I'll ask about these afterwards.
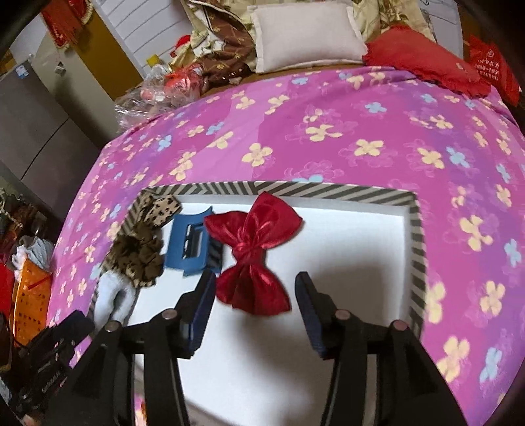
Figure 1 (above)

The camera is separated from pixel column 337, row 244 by 0.16 m.
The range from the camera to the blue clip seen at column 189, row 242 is 0.19 m.
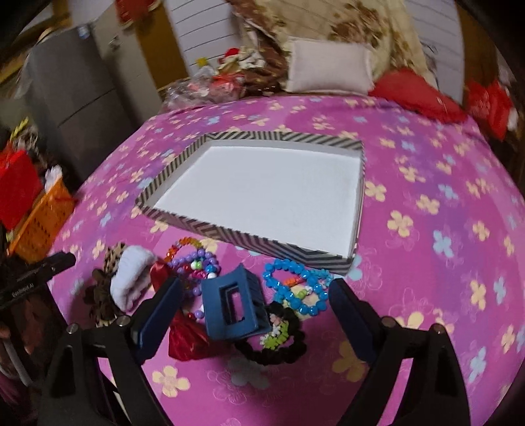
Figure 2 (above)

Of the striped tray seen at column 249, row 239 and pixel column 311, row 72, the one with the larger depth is pixel column 311, row 72.
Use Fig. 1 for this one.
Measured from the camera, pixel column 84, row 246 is 0.34 m away.
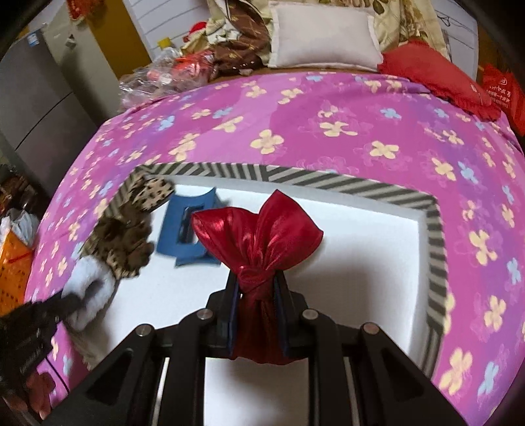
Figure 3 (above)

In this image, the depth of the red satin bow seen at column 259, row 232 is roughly 0.11 m.
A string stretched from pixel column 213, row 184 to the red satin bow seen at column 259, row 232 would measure 0.11 m.
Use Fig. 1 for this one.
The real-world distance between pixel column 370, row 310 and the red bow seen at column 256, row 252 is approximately 0.11 m.
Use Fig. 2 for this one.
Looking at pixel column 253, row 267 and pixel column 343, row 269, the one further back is pixel column 253, row 267.
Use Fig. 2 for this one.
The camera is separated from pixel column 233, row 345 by 0.17 m.
